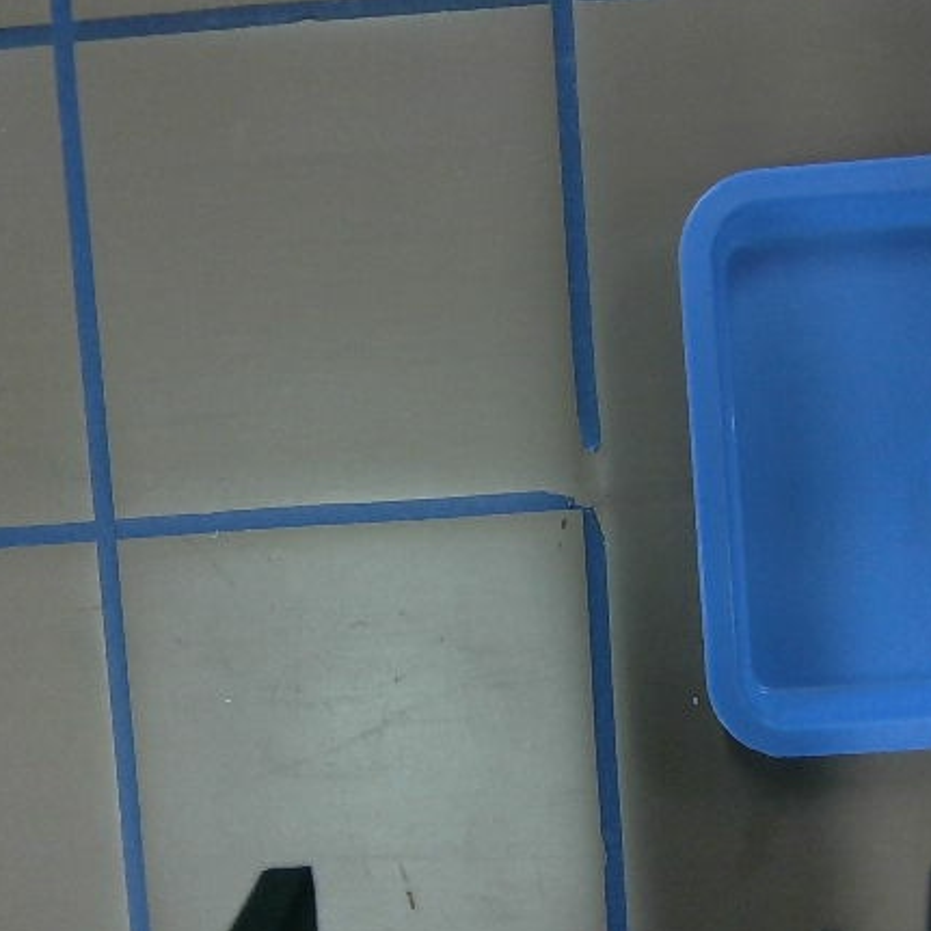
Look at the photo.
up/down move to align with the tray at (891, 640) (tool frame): Down: 0.040 metres
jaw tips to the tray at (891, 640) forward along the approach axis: 0.327 metres
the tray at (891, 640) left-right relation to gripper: Right
